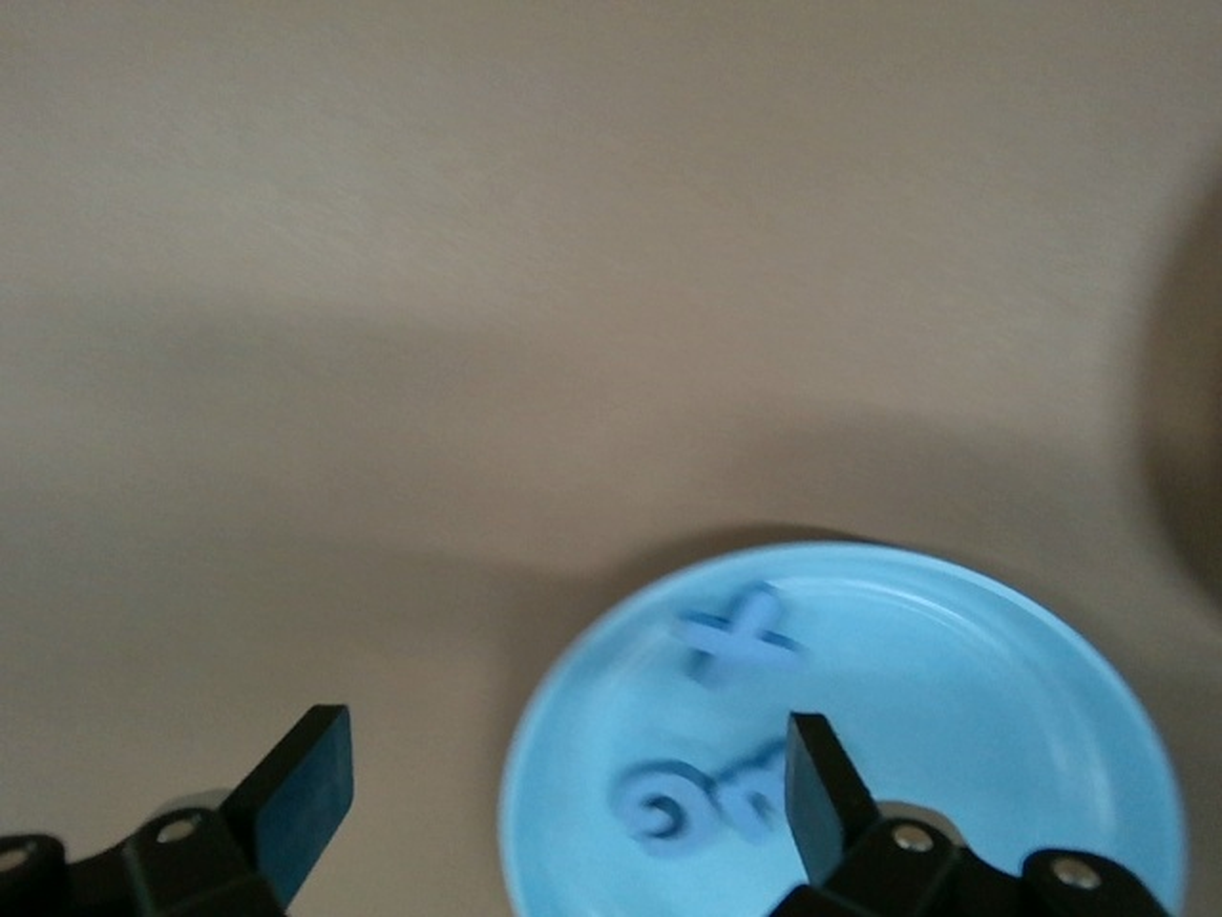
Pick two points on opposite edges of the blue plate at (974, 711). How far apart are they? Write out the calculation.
Real size ≈ 17.8 cm
Edges: (518, 733), (1150, 724)
Size in pixels = √((1150 − 518)² + (733 − 724)²) = 632 px
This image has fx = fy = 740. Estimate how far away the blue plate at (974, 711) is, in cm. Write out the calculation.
Distance from the camera = focal length × real size ÷ size in pixels = 740 × 17.8 ÷ 632 = 20.8 cm
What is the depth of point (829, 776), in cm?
12.3
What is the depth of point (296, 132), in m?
0.228
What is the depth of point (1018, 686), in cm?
22.2
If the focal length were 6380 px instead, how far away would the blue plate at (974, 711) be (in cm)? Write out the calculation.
Distance from the camera = focal length × real size ÷ size in pixels = 6380 × 17.8 ÷ 632 = 179.7 cm
